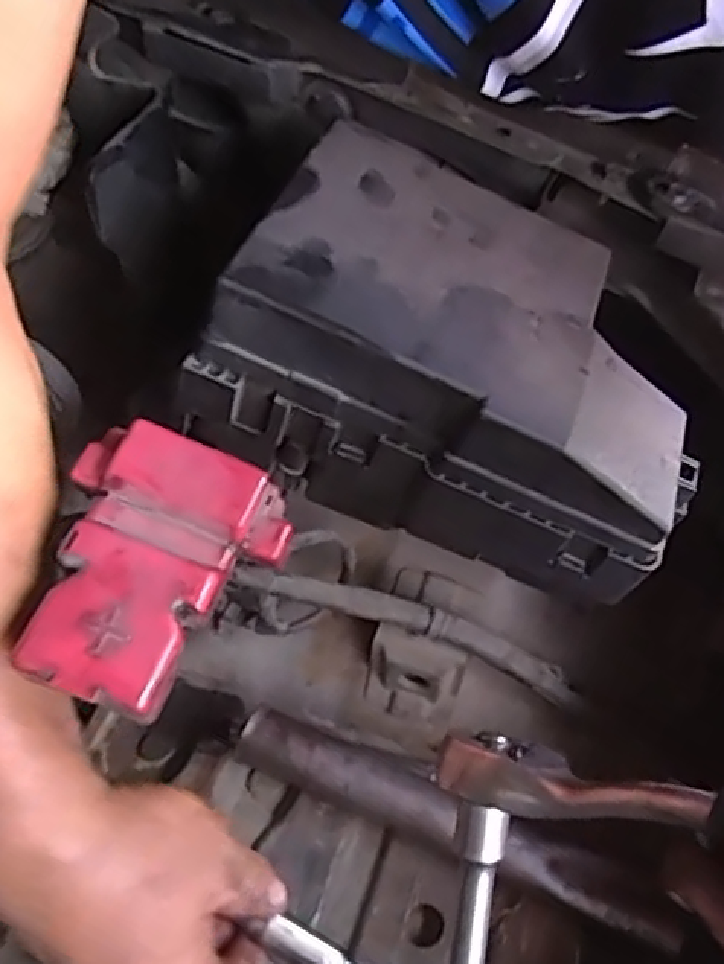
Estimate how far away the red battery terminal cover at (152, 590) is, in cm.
30.8
